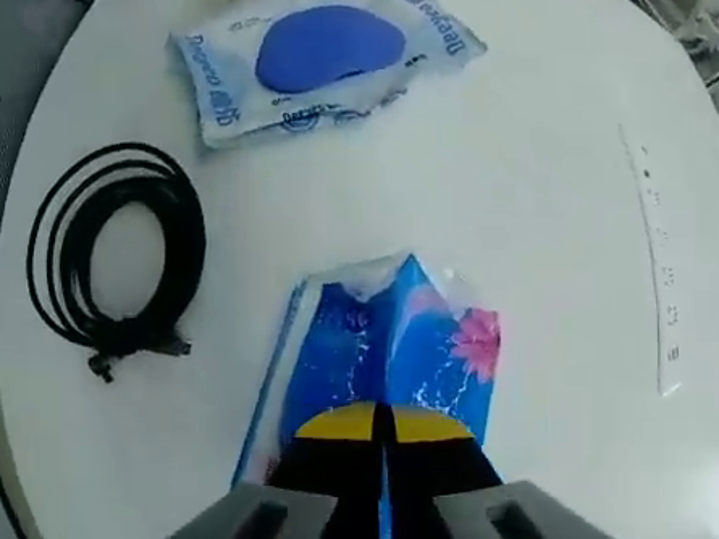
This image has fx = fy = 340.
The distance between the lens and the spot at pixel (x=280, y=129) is 187 mm.
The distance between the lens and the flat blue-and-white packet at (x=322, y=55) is 196 mm.
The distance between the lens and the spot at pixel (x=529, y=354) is 199 mm.
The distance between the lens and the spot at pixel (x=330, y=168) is 196 mm.
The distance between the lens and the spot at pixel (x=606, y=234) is 231 mm.
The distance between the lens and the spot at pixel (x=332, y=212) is 192 mm.
